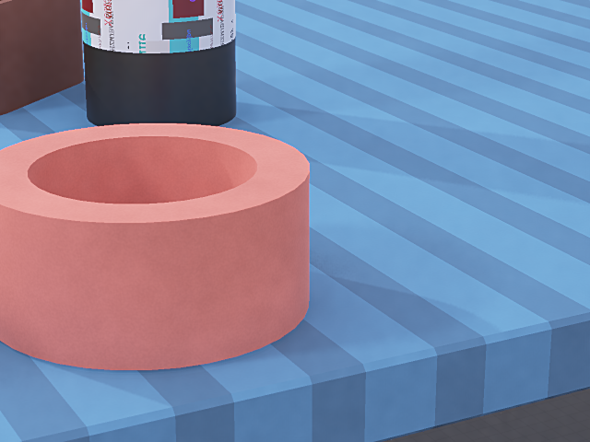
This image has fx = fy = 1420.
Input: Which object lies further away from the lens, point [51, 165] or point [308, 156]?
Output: Point [308, 156].
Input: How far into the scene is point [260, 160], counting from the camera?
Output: 47.8 cm.
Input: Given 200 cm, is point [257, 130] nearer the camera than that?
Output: Yes.
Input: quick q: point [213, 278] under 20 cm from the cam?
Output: No.
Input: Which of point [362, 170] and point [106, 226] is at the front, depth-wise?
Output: Point [106, 226].
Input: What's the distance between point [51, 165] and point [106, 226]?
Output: 7.8 cm.
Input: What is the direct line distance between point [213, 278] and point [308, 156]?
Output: 22.9 cm.
